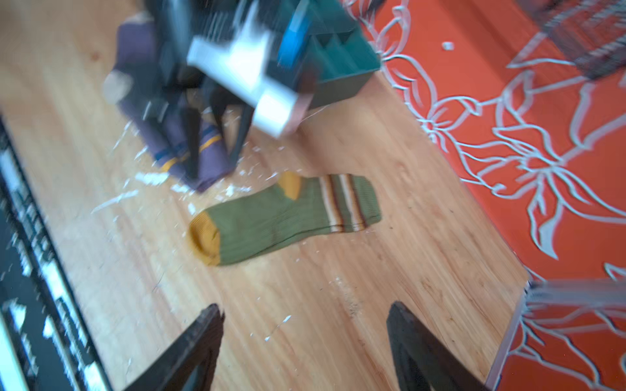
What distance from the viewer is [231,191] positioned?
0.338 metres

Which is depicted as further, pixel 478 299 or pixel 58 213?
pixel 478 299

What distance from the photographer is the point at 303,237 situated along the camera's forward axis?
1.134ft

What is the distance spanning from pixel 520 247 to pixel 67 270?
0.853 m

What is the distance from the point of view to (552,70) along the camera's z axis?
0.396 meters

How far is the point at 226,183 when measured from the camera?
33.9 centimetres

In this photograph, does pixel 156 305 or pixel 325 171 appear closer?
pixel 156 305

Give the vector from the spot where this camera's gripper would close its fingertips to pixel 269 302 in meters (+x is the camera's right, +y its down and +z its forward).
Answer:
(-0.049, 0.094, 0.206)

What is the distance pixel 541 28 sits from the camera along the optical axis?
0.387 m

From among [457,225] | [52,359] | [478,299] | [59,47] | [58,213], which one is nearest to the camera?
[52,359]

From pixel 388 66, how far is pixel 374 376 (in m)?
0.663

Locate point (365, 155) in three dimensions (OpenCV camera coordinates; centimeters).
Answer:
(12.6, -6.8, 46.2)

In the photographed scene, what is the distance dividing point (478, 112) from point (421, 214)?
26.9 cm

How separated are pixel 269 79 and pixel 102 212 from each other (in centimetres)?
26.9

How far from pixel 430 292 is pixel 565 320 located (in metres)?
0.336

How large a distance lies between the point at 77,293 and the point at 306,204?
29.1cm

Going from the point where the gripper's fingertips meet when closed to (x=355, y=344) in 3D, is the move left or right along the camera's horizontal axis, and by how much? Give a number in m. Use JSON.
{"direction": "right", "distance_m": 0.074}

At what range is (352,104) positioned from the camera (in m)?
0.504

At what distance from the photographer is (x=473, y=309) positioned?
1.379ft

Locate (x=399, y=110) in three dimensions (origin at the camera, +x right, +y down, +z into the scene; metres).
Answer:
(0.239, -0.187, 0.558)

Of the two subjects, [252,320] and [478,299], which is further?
[478,299]

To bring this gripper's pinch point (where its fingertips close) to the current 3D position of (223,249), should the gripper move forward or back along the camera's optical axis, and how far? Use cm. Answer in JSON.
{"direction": "forward", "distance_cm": 19.4}

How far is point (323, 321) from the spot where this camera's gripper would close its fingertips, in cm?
25.8

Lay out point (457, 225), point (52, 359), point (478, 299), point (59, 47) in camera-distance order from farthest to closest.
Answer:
point (457, 225)
point (478, 299)
point (59, 47)
point (52, 359)

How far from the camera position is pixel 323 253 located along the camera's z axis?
0.354 m

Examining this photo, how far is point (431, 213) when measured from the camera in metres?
0.470

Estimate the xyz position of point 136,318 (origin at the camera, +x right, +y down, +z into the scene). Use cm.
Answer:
(-19.1, 13.6, 24.7)
